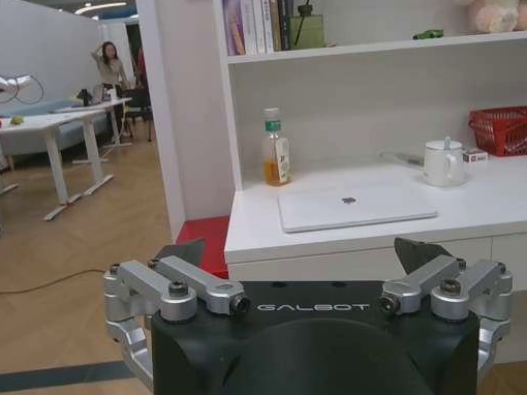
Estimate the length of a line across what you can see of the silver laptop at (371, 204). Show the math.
Actual span ≈ 31.1 cm
Opposite edges: (280, 213), (423, 199)
Apparent span = √((423 - 280)² + (213 - 199)²) = 144 px
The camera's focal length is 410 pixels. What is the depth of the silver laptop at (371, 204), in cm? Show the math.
Distance from the camera = focal length · actual span / apparent span = 410 · 31.1 / 144 = 88.5 cm
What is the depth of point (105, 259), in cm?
241.8
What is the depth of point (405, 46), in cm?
99.2
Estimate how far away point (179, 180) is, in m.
1.30
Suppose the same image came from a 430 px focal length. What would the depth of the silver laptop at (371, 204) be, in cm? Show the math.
Distance from the camera = focal length · actual span / apparent span = 430 · 31.1 / 144 = 92.9 cm
